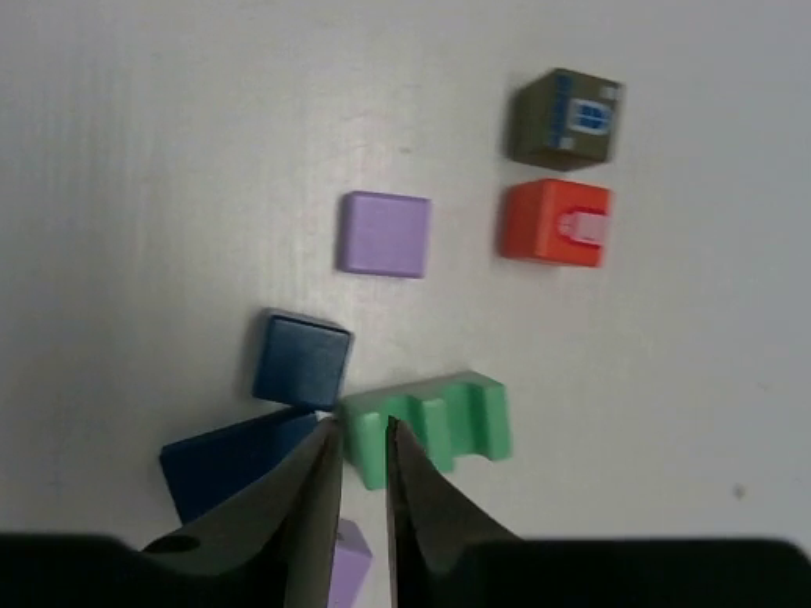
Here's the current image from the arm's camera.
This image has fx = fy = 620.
If someone pokes the left side of the blue block seen at (302, 358) from the camera's perspective, does it slide closer or farther with respect to the green stepped block seen at (456, 412)?
1: farther
2: closer

2

Sweeping your gaze from the left side of the picture, which of the green stepped block seen at (456, 412) or the blue block seen at (302, 358) would you notice later?
1: the green stepped block
2: the blue block

1

